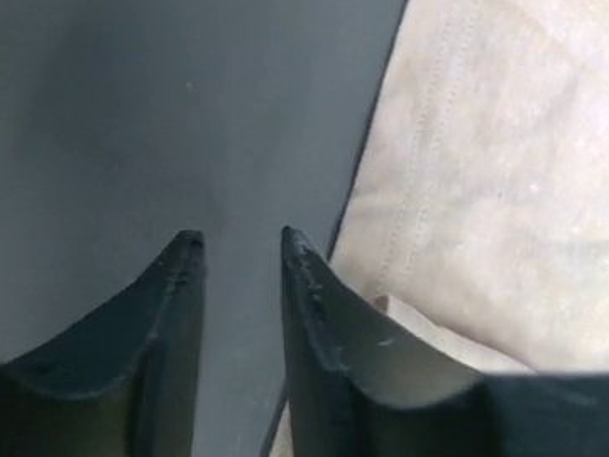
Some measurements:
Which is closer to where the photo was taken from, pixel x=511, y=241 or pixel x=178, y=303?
pixel x=178, y=303

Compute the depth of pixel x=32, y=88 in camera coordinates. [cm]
16.4

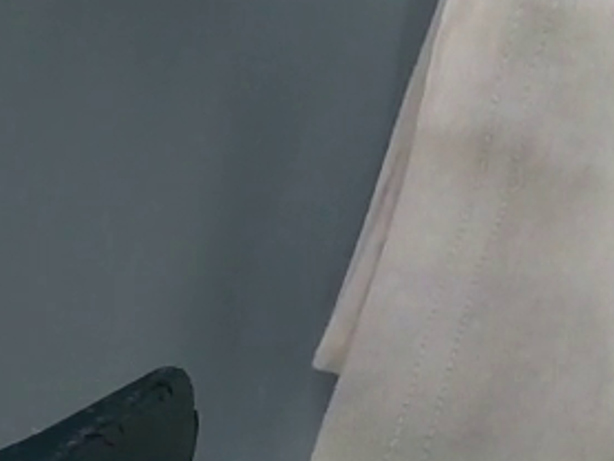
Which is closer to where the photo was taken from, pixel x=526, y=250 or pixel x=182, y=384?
pixel x=182, y=384

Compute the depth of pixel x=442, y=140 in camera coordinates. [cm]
19.1

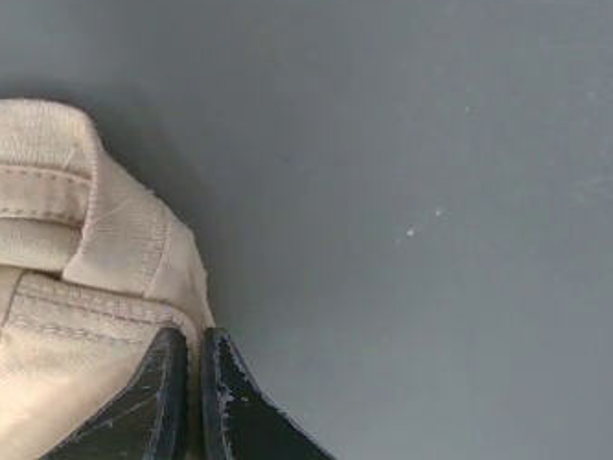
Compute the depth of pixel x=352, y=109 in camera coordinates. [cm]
14.0

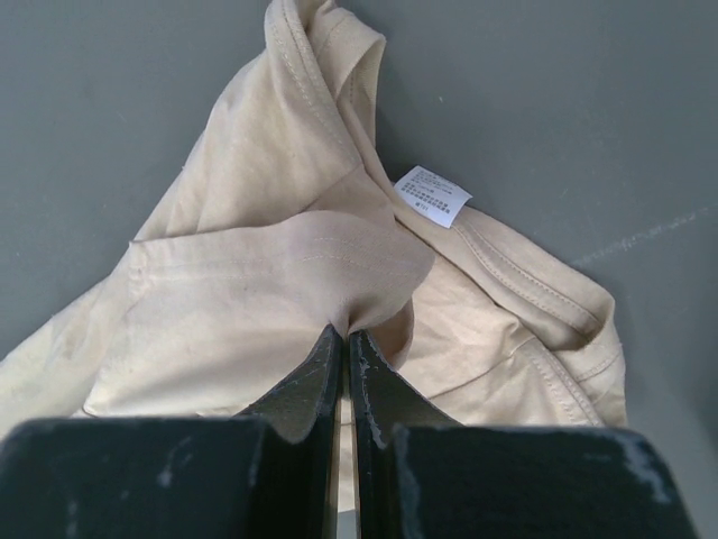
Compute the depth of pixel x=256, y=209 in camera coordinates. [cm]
20.0

